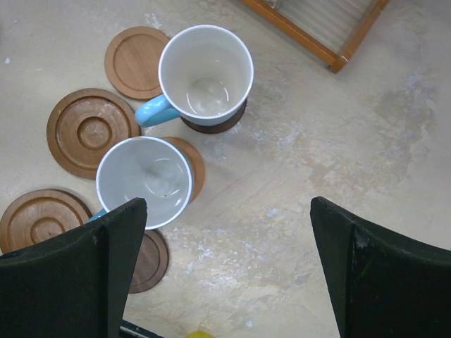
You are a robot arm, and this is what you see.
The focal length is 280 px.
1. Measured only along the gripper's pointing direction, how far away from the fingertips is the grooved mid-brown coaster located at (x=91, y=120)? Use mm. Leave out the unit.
177
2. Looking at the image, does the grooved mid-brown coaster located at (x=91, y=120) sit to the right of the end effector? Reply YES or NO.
NO
